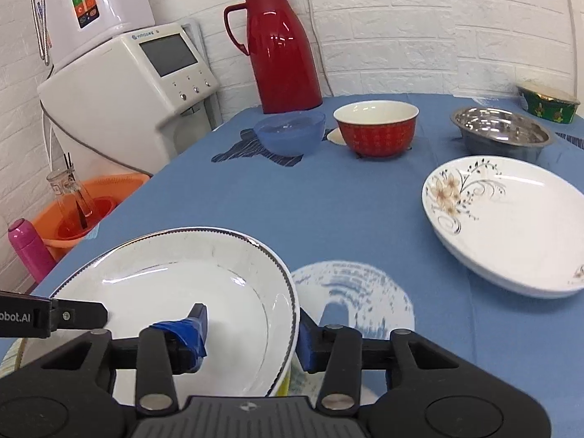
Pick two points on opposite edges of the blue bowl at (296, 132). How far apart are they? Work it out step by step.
Physical size ≈ 8.9 cm
Edge pixels: (255, 133), (323, 133)
Size in pixels = 323 - 255 = 68 px
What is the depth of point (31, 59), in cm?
68.0
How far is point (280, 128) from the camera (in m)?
0.433
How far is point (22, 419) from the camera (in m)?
0.040
